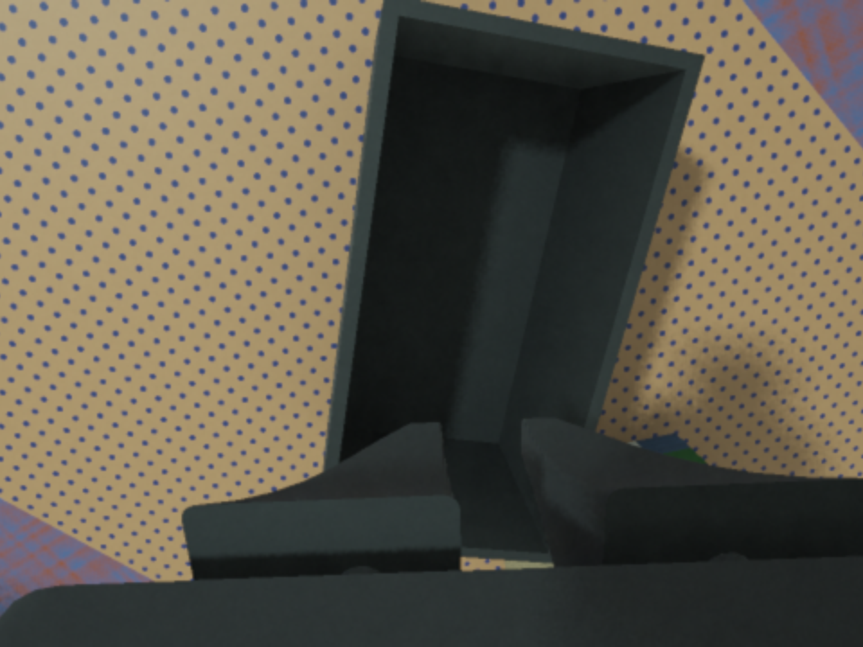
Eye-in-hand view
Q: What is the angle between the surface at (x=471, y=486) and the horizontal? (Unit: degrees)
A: 90
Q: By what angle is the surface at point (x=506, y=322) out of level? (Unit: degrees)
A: 0
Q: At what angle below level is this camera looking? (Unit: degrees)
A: 70
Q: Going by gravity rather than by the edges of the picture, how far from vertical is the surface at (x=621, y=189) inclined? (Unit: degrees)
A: 0
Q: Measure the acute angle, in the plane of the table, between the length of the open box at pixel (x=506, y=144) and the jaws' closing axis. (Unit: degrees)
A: 78
